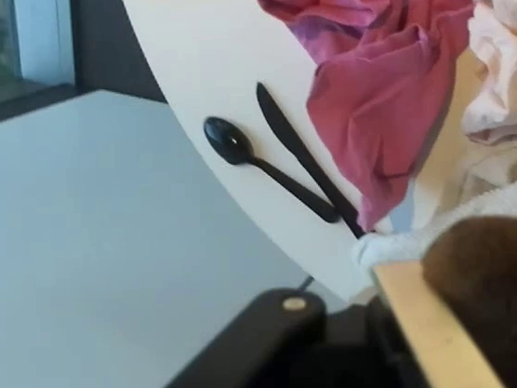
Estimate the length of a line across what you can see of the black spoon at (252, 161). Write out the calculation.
True size: about 14.3 cm
Edge pixels: (204, 121), (322, 219)
Size in pixels = sqrt((322 - 204)^2 + (219 - 121)^2) = 153 px
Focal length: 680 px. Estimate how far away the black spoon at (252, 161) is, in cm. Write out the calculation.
Depth = focal length * true size / size in pixels = 680 * 14.3 / 153 = 63.6 cm
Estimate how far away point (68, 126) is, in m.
1.589
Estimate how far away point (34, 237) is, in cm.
113.1
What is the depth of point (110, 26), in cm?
180.6
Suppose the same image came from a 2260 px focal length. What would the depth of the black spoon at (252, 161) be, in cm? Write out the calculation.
Depth = focal length * true size / size in pixels = 2260 * 14.3 / 153 = 211.2 cm
